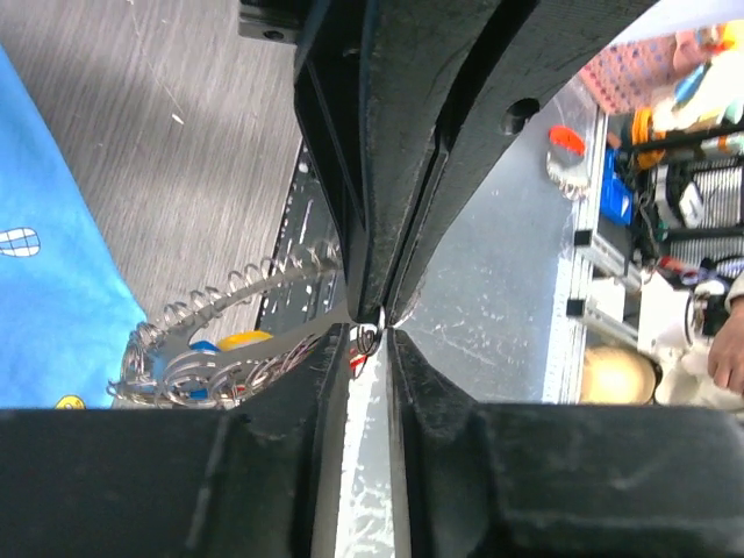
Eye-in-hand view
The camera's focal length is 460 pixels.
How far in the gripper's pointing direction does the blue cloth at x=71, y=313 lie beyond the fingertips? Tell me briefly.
Estimated 6.6 centimetres.
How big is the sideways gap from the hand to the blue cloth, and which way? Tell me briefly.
My estimate is 16.9 centimetres left.
